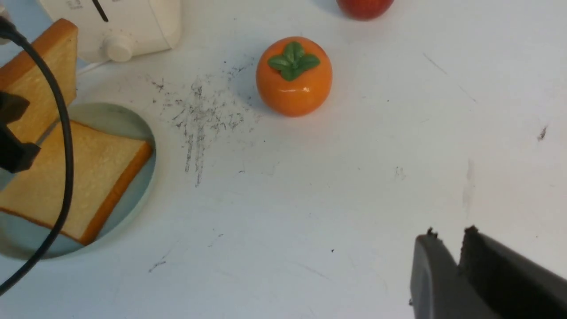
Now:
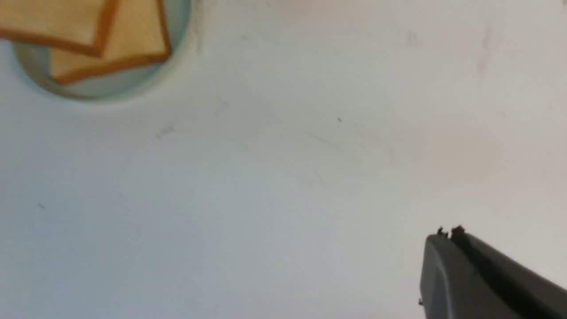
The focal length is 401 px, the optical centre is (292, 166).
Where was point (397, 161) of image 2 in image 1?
[390, 292]
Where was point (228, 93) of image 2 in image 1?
[221, 221]
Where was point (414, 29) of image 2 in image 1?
[397, 157]
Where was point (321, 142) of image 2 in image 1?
[314, 272]
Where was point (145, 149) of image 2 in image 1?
[137, 282]
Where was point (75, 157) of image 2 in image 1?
[64, 291]
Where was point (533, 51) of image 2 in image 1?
[511, 177]
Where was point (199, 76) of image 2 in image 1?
[193, 205]
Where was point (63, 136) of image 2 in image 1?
[54, 269]
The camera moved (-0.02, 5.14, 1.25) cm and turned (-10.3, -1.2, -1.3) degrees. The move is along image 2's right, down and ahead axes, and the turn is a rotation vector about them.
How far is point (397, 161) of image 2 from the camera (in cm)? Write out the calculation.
In image 1: (390, 292)
Lens distortion: small
Corrected for the turn = (390, 292) rotated by (10.3, 1.2, 1.3) degrees = (393, 219)
Shift in y = 219 - 161 = 58 px
Pixels from centre = 219 - 166 = 53 px
Depth = (focal length * move down - pixels from centre * move ahead) / shift = (401 * 5.14 - 53 * 1.25) / 58 = (2061.14 - 66.25) / 58 = 1994.89 / 58 = 34.4 cm
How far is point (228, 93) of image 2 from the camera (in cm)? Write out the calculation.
In image 1: (221, 221)
Lens distortion: small
Corrected for the turn = (221, 221) rotated by (10.3, 1.2, 1.3) degrees = (230, 147)
Shift in y = 147 - 93 = 54 px
Pixels from centre = 147 - 166 = -19 px
Depth = (focal length * move down - pixels from centre * move ahead) / shift = (401 * 5.14 - (-19) * 1.25) / 54 = (2061.14 - (-23.75)) / 54 = 2084.89 / 54 = 38.6 cm
